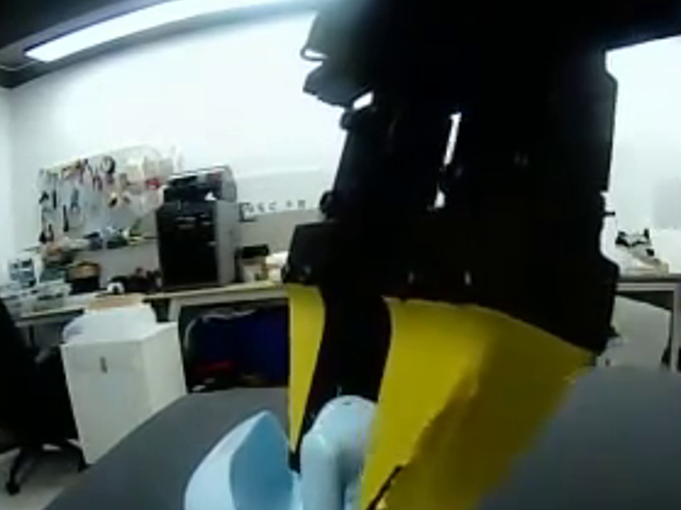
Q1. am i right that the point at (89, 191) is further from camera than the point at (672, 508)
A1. yes

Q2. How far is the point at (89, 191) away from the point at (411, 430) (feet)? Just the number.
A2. 12.1

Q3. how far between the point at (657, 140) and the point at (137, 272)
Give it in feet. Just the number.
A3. 11.4

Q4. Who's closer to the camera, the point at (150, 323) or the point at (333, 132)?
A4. point at (150, 323)

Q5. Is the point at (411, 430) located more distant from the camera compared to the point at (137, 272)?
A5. no

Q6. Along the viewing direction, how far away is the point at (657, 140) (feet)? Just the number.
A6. 9.3

